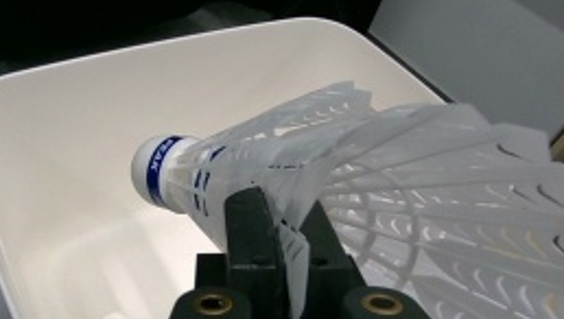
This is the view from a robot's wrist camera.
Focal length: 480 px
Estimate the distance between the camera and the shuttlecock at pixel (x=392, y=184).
around 15.1 cm

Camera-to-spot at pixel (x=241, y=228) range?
around 9.2 cm

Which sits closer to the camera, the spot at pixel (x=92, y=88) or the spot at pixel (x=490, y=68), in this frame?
the spot at pixel (x=92, y=88)

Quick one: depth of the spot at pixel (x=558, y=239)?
around 12.6 cm

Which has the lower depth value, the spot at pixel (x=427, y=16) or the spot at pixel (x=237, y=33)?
the spot at pixel (x=237, y=33)

